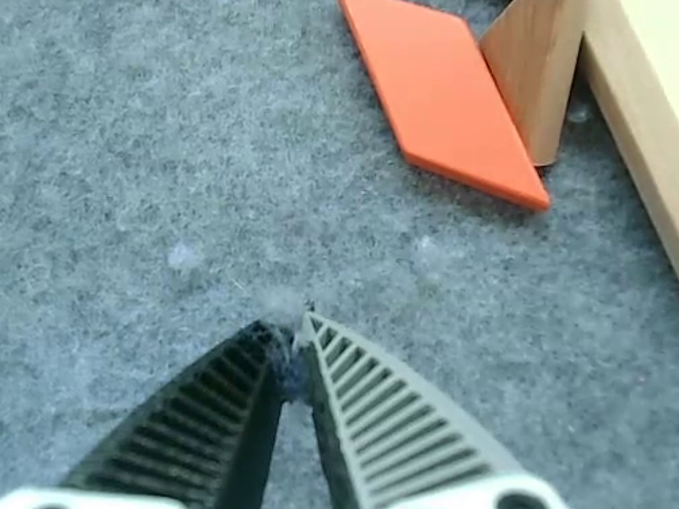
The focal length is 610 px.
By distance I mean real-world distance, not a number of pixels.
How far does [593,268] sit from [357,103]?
69 mm

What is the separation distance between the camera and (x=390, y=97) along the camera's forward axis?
145 mm

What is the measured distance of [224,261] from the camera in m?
0.155

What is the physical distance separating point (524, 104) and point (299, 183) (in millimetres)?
57

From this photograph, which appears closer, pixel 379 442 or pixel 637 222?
pixel 379 442

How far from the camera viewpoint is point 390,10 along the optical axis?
0.485 ft

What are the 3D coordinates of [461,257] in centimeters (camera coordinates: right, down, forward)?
(2.9, 0.1, 14.5)

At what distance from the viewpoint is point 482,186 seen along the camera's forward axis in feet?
0.464

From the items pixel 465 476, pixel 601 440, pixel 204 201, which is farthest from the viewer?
pixel 204 201

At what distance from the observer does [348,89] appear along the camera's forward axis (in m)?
0.157

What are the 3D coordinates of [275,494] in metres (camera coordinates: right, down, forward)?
(-0.015, 0.056, 0.143)

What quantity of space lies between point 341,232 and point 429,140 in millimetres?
31

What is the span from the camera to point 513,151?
0.138 m

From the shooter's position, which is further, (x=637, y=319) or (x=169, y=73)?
(x=169, y=73)

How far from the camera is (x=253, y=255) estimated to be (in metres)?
0.154

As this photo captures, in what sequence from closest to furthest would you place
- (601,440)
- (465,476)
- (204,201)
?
(465,476)
(601,440)
(204,201)

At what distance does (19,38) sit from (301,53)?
0.287ft

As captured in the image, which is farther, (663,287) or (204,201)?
(204,201)

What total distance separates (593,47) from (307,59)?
69 mm

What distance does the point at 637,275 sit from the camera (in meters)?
0.138

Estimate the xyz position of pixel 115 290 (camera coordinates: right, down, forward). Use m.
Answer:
(-0.059, 0.009, 0.160)

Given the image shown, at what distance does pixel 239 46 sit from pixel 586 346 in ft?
0.380

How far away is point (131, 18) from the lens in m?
0.172
